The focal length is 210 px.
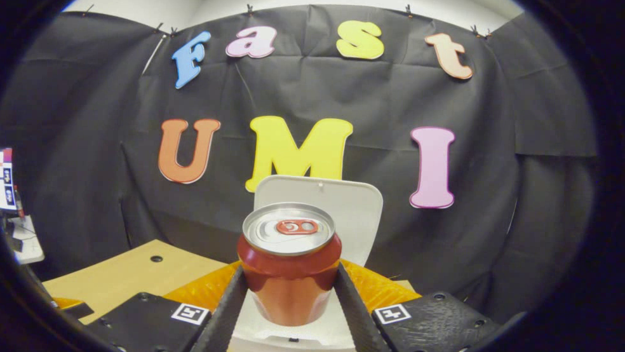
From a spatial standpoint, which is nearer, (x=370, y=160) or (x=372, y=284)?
(x=372, y=284)

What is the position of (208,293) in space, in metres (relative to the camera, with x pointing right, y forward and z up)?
(-0.054, 0.081, -0.073)

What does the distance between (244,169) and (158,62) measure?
91.0cm

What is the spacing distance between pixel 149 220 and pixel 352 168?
97.0 centimetres

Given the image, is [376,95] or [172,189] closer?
[376,95]

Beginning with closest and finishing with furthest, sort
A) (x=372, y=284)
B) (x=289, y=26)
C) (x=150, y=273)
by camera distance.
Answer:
(x=372, y=284), (x=150, y=273), (x=289, y=26)

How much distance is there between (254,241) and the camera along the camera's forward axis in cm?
10.2

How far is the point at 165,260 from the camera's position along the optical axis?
0.605 metres

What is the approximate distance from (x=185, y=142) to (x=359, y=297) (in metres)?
0.855

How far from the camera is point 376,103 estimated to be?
2.074 feet

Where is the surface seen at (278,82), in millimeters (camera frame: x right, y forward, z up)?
(-117, 666, 390)

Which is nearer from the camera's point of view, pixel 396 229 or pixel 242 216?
pixel 396 229

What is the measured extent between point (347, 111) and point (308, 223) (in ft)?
1.991

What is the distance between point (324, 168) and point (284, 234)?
557mm

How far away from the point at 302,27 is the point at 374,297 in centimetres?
98.4

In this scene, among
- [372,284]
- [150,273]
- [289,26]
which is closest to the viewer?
[372,284]

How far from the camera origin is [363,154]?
0.642m

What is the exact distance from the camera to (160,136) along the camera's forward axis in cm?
71.1

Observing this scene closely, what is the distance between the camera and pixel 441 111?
574mm

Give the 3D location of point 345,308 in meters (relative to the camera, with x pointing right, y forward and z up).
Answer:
(0.022, 0.093, -0.086)

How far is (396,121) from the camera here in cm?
62.2

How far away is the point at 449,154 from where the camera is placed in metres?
0.569

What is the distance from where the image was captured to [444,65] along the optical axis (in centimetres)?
54.4
